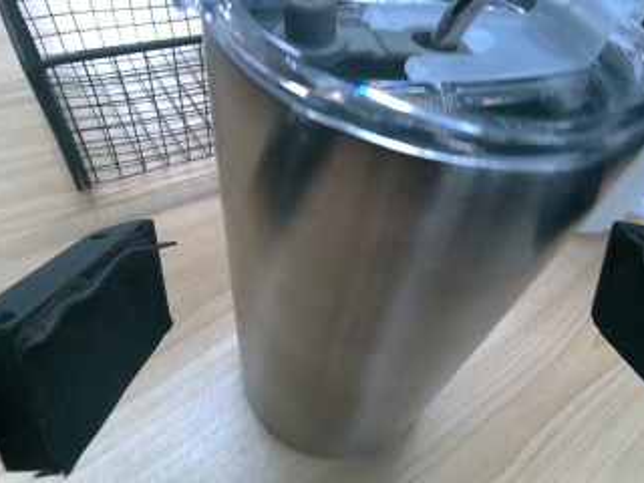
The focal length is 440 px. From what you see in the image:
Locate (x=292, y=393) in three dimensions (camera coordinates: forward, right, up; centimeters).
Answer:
(14.1, -0.9, -4.9)

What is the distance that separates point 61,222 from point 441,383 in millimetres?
215

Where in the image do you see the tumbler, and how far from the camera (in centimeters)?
(379,250), 8.0 centimeters

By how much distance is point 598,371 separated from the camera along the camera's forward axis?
0.215 meters

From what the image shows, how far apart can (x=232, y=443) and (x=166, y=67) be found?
281mm

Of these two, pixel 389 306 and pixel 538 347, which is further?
pixel 538 347

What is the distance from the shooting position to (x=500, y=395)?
0.204m

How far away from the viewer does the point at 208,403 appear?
19.2cm

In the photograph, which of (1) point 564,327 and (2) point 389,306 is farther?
(1) point 564,327

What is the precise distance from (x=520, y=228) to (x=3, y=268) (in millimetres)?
243

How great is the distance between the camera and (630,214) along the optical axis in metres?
0.285

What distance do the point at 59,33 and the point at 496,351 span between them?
1.262 ft

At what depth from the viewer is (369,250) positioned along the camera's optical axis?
81 mm

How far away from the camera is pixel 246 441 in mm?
183

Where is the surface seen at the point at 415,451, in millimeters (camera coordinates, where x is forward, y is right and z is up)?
(186, 41, -91)

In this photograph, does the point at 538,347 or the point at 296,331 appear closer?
the point at 296,331

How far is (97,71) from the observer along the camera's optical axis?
13.07 inches

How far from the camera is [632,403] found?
20.6 centimetres

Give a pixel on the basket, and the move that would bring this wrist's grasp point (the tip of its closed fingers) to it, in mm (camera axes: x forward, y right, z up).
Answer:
[127, 91], offset (207, -154, 108)
